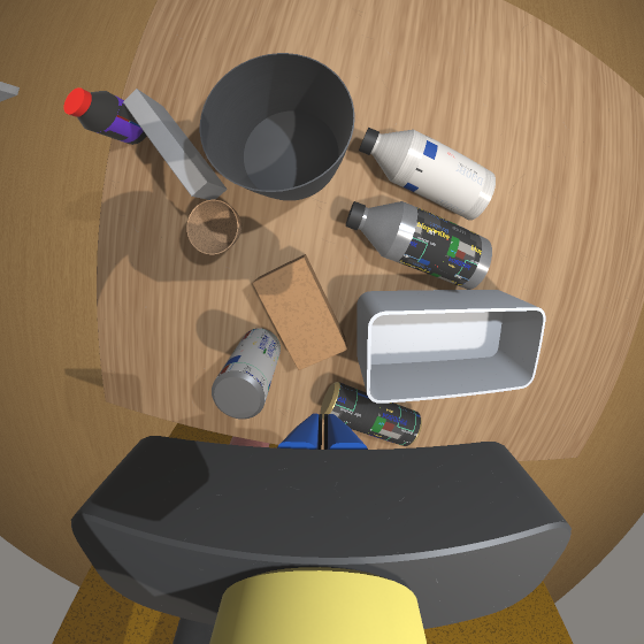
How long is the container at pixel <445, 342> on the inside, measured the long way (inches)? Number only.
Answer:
8.1
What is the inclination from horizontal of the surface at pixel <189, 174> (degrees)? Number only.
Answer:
0
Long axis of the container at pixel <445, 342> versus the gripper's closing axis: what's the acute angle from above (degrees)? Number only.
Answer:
3
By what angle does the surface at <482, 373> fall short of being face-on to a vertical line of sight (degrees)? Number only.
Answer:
90
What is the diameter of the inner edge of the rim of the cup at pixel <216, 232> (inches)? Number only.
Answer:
2.2
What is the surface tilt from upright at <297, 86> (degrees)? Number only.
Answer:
2
